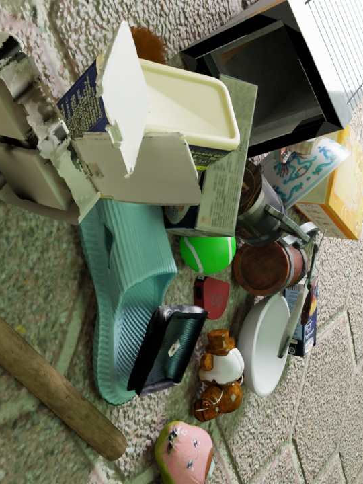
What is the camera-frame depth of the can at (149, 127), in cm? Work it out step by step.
Edges: (58, 102), (200, 201)
Real size parallel to the image plane ≈ 14.4 cm
Size in the image = √((200 − 58)² + (201 − 102)²) = 173 px
Focal length ≈ 620 px
Depth = focal length × real size ÷ size in the image = 620 × 14.4 ÷ 173 = 51.6 cm
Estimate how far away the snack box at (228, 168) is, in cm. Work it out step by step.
Edges: (223, 75), (196, 236)
Real size parallel to the image plane ≈ 16.5 cm
Size in the image = √((223 − 196)² + (236 − 75)²) = 163 px
Depth = focal length × real size ÷ size in the image = 620 × 16.5 ÷ 163 = 62.8 cm
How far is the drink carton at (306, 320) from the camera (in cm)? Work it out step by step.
Edges: (300, 284), (300, 356)
Real size parallel to the image plane ≈ 12.2 cm
Size in the image = 356 − 284 = 72 px
Depth = focal length × real size ÷ size in the image = 620 × 12.2 ÷ 72 = 105.1 cm
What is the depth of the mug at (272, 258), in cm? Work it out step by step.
Edges: (232, 264), (316, 233)
Real size parallel to the image plane ≈ 12.7 cm
Size in the image = √((316 − 232)² + (264 − 233)²) = 90 px
Depth = focal length × real size ÷ size in the image = 620 × 12.7 ÷ 90 = 87.5 cm
